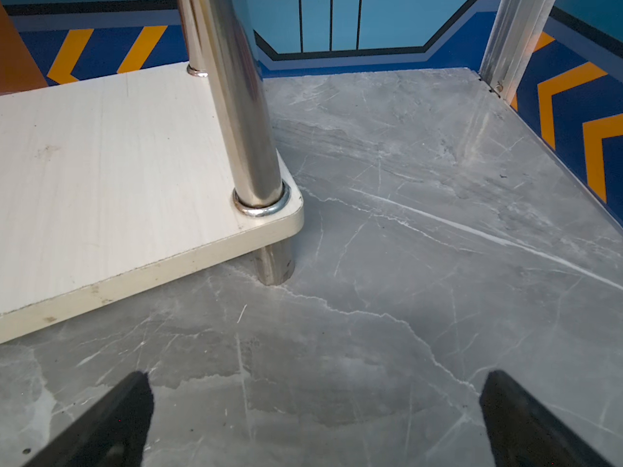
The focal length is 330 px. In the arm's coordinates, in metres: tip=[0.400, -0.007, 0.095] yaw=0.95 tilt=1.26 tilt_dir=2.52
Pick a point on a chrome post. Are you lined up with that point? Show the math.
Chrome post: pixel (262, 193)
Going straight down, the gripper lands at: (318, 454)
Error right in the image ≈ -0.026 m
Error up in the image ≈ 0.085 m
Image right, in the arm's axes = (cos(yaw), sin(yaw)) = (cos(0.95), sin(0.95)) = (0.582, 0.813)
Image up, in the arm's axes = (-sin(yaw), cos(yaw)) = (-0.813, 0.582)
Move = error right × image right + error up × image up = -0.026 × (0.582, 0.813) + 0.085 × (-0.813, 0.582) = (-0.084, 0.028) m
New position = tip + move = (0.400, -0.007) + (-0.084, 0.028) = (0.316, 0.021) m
Length of the move = √((-0.084)² + 0.028²) = 0.089 m
Lined up (within 0.02 m)? 0.089 ≥ 0.02, so no
